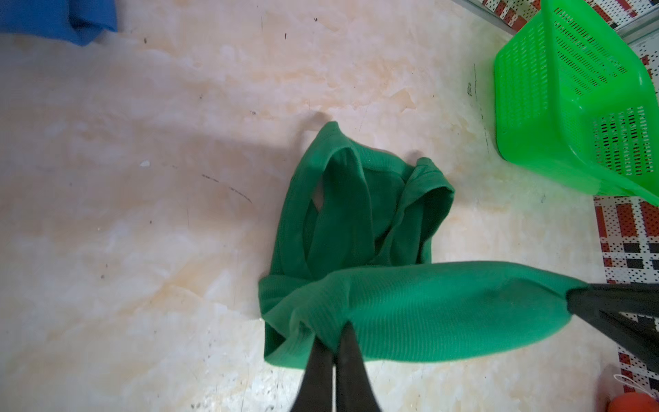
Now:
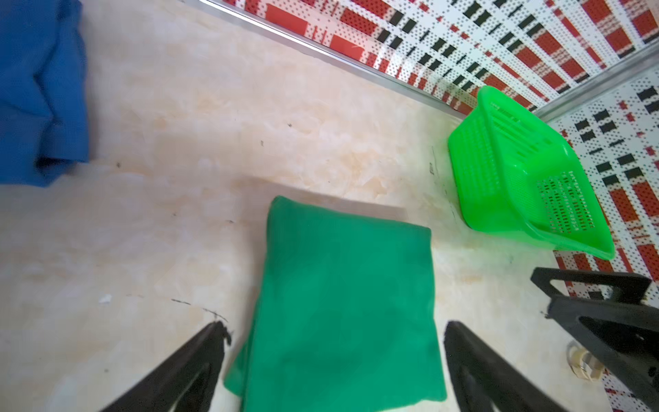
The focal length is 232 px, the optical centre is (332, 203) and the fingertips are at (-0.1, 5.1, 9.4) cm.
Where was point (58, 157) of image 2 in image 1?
[90, 20]
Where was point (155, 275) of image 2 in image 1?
[187, 150]
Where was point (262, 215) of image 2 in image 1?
[285, 112]
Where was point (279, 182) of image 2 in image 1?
[302, 80]
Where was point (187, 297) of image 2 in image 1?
[215, 175]
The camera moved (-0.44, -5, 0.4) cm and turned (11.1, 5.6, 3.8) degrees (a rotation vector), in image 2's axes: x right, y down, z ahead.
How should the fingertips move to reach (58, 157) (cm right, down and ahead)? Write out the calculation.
Same point in image 1: (90, 20)
Lens distortion: small, but non-square pixels can throw off triangulation
Estimated depth ≈ 16.7 cm
Right of the camera ≈ -19.9 cm
Down from the camera ≈ -3.1 cm
Offset = (right, down, depth) - fingertips = (-19.9, -3.1, 16.7) - (-0.1, 5.1, 9.4) = (-19.8, -8.2, 7.3) cm
Is that point where the fingertips would close? no
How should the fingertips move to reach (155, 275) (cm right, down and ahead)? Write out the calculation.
Same point in image 1: (187, 150)
Lens distortion: small, but non-square pixels can throw off triangulation
Estimated depth ≈ 18.8 cm
Right of the camera ≈ -14.4 cm
Down from the camera ≈ 5.4 cm
Offset = (right, down, depth) - fingertips = (-14.4, 5.4, 18.8) - (-0.1, 5.1, 9.4) = (-14.3, 0.3, 9.4) cm
Is that point where the fingertips would close? no
